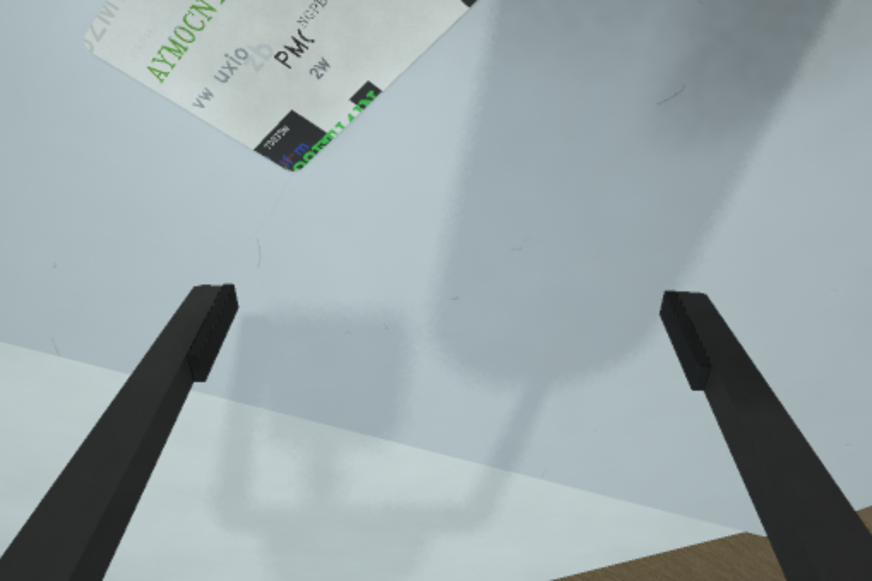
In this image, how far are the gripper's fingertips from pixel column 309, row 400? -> About 13.1 cm.
